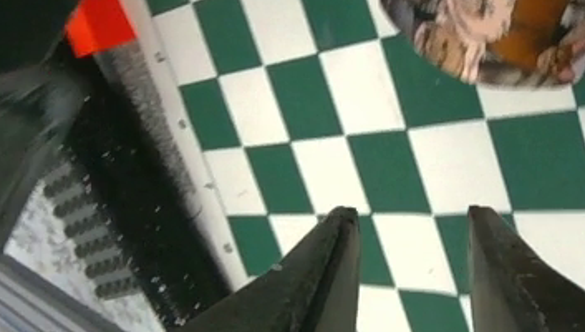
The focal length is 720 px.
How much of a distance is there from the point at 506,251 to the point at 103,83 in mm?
346

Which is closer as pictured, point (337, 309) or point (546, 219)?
point (337, 309)

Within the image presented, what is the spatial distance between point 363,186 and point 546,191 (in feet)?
0.296

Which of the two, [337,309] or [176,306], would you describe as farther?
[176,306]

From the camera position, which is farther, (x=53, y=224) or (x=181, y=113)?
(x=53, y=224)

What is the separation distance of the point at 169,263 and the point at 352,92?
175 millimetres

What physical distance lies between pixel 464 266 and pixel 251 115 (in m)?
0.128

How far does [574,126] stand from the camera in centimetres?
22.7

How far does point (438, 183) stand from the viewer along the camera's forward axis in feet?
0.922

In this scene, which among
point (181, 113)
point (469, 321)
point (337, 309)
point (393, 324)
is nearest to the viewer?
point (337, 309)

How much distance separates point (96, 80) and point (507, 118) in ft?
0.830

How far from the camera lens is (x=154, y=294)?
42.3 centimetres

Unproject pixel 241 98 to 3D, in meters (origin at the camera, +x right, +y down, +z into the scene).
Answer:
(-0.023, -0.033, 0.353)

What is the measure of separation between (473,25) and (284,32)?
144mm

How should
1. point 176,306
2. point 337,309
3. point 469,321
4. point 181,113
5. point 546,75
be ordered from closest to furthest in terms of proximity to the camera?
point 337,309
point 546,75
point 469,321
point 181,113
point 176,306

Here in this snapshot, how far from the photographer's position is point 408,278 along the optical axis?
1.037 ft

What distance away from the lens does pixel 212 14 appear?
1.128 feet

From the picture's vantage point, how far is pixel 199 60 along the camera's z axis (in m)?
0.365

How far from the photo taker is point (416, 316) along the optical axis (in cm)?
32.1

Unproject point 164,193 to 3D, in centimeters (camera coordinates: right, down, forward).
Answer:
(-6.9, 1.5, 42.3)

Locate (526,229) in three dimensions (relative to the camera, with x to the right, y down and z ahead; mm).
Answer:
(87, 24, 258)

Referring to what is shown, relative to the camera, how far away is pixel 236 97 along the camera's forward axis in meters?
0.356

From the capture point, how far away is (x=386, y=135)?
29.1 cm
